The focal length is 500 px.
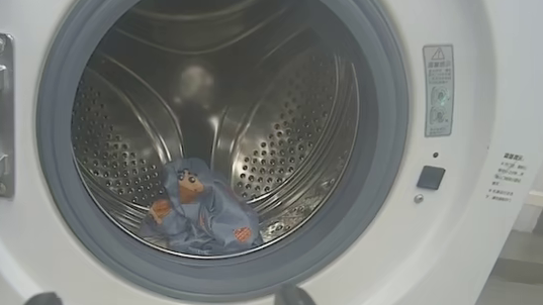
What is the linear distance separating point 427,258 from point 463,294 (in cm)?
6.0

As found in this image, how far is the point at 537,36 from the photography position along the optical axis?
467mm

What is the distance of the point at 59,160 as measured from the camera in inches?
16.34

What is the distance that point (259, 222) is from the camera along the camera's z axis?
0.594m

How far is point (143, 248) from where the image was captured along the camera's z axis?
50.4 centimetres

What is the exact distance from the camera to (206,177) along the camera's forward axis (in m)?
0.602

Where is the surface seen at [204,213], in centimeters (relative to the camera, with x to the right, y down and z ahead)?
(-8.1, 7.4, 59.9)

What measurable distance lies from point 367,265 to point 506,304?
3.381 ft

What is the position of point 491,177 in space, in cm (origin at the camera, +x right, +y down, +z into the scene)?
(19.8, 2.6, 49.6)

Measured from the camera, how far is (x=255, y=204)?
2.006 feet

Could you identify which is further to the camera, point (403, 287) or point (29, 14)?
point (403, 287)

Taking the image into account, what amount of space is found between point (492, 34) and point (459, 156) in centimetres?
10.7

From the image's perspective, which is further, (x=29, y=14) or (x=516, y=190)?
(x=516, y=190)

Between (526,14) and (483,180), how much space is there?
5.51 inches

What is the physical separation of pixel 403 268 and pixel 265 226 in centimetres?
15.8

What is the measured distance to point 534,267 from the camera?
5.057 ft

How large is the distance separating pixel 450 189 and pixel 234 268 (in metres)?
0.221

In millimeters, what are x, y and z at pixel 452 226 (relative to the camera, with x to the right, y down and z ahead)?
(171, 73, 506)

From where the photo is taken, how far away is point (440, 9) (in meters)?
0.458

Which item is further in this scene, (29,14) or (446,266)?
(446,266)

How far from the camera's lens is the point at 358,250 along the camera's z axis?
1.679ft
